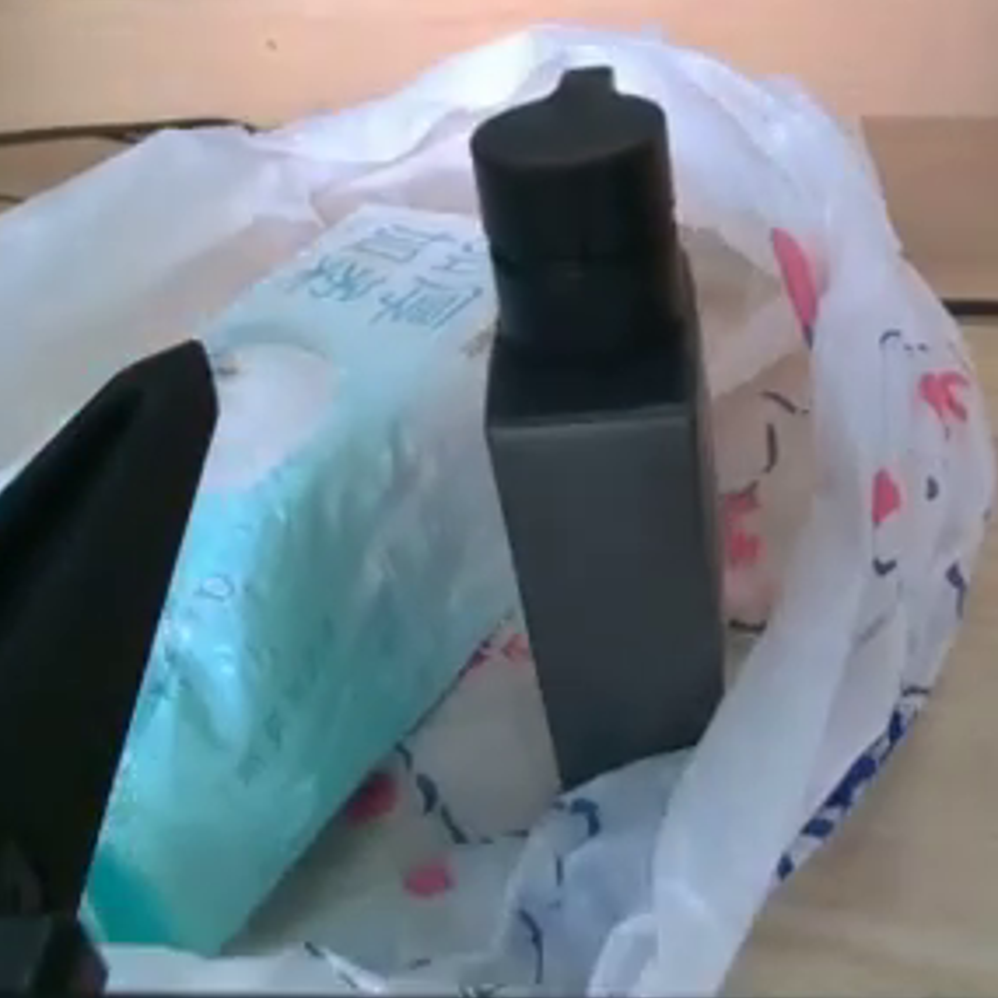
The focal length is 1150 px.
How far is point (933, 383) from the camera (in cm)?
24.1
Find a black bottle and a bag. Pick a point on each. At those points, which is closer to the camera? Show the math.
Black bottle: at (597, 404), depth ≈ 16.6 cm
Bag: at (481, 884), depth ≈ 21.4 cm
Comparison: 16.6 < 21.4
Answer: black bottle
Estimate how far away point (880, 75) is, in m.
0.47
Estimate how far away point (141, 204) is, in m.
0.29
